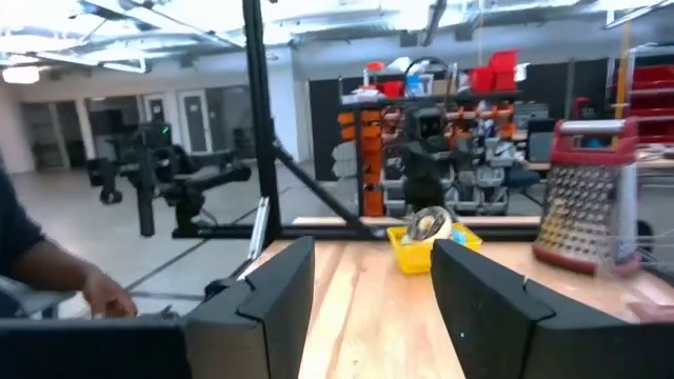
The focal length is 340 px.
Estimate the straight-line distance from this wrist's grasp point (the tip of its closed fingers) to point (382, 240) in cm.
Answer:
68.5

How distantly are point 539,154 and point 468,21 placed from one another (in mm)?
2965

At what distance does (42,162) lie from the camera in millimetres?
4924

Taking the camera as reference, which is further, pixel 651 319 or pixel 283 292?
pixel 651 319

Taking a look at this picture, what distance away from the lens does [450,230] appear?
59.4 centimetres

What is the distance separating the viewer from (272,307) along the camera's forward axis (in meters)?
0.06

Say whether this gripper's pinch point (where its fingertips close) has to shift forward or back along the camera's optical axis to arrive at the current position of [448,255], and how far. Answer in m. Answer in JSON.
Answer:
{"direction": "back", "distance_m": 0.019}

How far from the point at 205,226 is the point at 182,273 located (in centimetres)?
200.7

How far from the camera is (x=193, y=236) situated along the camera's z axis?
870 mm

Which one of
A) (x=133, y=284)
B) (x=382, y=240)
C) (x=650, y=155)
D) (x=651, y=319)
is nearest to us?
(x=651, y=319)

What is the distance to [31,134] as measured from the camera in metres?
4.84

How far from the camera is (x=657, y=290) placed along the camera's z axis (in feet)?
1.68

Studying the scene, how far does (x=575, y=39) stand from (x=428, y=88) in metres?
3.15

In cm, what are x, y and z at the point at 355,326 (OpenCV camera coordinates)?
(2.3, 19.0, 47.3)

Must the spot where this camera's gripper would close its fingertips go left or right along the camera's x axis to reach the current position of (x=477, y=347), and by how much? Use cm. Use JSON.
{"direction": "right", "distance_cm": 2.1}

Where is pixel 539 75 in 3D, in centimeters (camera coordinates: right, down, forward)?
(223.7, -128.4, 375.8)

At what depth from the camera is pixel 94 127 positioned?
4.92 metres

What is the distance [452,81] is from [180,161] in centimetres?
188.2

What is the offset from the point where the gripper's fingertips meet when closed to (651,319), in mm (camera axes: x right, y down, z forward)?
(358, 133, 289)

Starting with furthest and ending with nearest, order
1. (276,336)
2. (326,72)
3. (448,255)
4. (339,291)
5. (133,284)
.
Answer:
(326,72) → (133,284) → (339,291) → (448,255) → (276,336)

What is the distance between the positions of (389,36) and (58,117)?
4.83 m

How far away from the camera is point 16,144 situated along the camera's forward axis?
4794 mm

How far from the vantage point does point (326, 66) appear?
4.80 metres

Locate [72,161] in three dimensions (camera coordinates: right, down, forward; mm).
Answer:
(-3919, -428, 4960)

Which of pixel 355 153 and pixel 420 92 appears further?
pixel 355 153

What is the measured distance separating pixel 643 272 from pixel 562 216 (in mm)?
150

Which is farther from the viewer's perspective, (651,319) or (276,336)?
(651,319)
